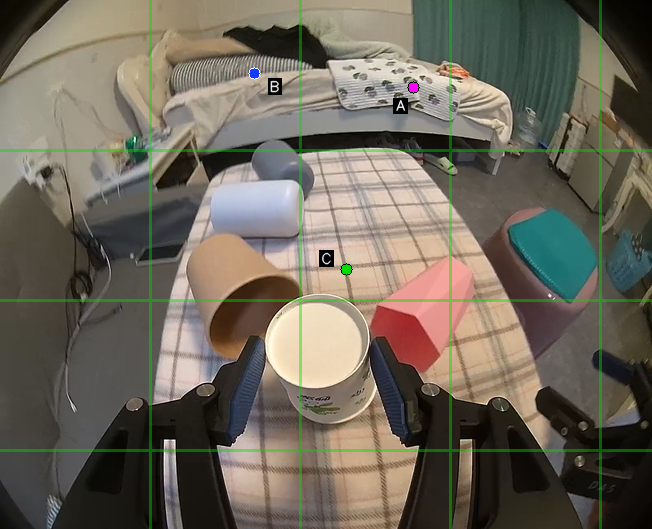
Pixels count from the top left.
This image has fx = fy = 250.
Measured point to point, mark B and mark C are 128.0 centimeters apart.
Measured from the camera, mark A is 87.1 centimeters away.
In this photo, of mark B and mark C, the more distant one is mark B.
